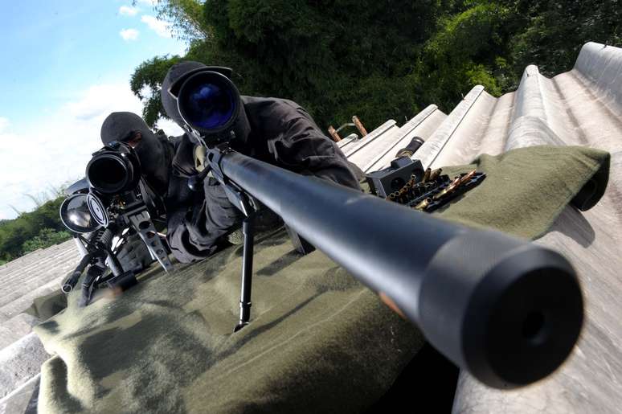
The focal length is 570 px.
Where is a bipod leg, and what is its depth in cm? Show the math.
Location: (246, 272)
Endpoints: (243, 327), (251, 214)
Size in pixels = sqrt((251 - 243)**2 + (327 - 214)**2) = 113 px
Physical size ~ 23.0 cm
Depth = focal length * physical size / size in pixels = 570 * 23.0 / 113 = 116.0 cm
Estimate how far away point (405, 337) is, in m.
0.930
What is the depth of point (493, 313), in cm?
54.6
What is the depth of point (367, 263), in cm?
60.4
